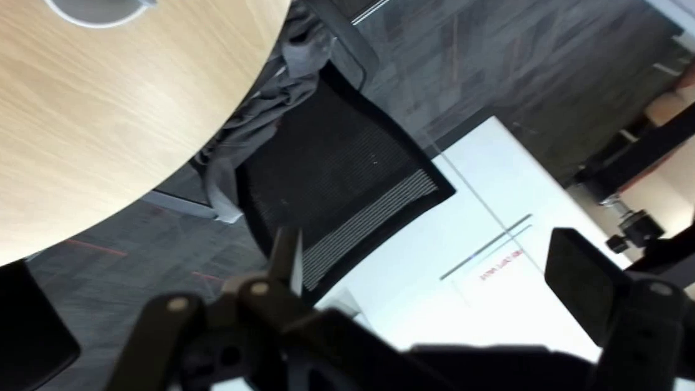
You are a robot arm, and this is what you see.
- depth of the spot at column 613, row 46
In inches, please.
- 158 in.
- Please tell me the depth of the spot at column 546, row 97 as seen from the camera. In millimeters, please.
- 4077 mm.
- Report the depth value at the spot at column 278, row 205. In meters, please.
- 1.16 m.
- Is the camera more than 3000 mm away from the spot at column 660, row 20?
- Yes.
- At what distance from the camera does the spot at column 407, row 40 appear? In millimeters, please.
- 2324 mm.
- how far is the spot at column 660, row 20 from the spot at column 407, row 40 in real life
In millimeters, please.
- 3179 mm.
